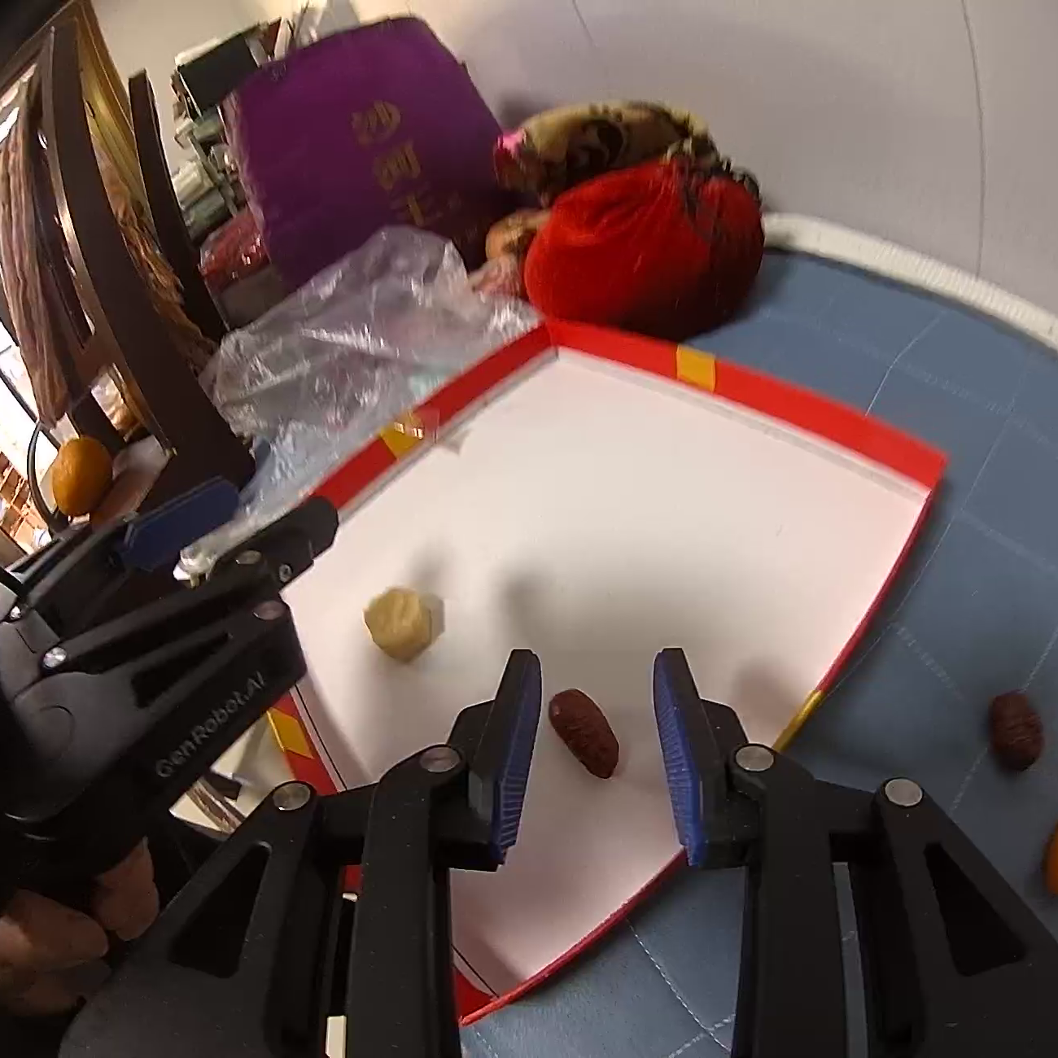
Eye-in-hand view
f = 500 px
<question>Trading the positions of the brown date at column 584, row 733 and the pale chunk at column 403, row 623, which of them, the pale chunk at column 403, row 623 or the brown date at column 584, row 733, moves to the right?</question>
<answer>the pale chunk</answer>
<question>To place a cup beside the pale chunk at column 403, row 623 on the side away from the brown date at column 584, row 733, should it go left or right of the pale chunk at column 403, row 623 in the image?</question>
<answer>left</answer>
